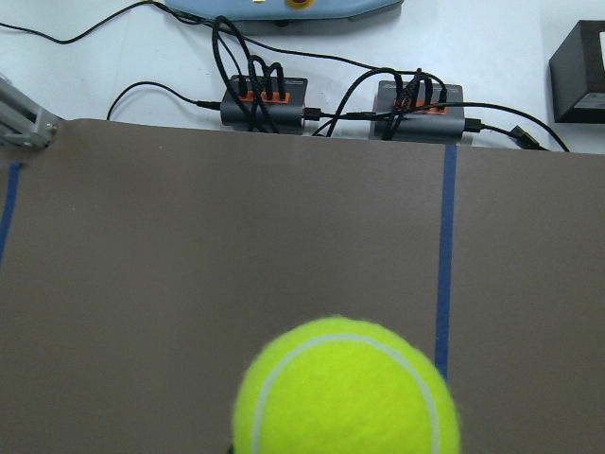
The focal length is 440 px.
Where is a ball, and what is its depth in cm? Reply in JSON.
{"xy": [338, 385], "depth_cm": 12.9}
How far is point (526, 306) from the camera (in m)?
0.353
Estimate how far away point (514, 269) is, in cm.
36.1
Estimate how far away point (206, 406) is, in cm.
37.3
